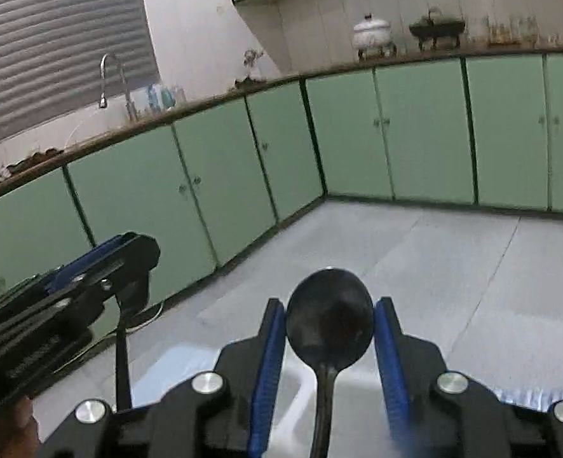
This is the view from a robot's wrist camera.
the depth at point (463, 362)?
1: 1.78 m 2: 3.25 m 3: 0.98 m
3: 0.98 m
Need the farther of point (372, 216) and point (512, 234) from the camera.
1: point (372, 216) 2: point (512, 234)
1: point (372, 216)
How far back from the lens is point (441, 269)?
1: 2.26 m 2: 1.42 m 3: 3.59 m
2: 1.42 m
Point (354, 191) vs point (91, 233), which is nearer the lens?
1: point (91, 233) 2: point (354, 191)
1: point (91, 233)
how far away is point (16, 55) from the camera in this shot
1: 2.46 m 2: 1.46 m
2: 1.46 m
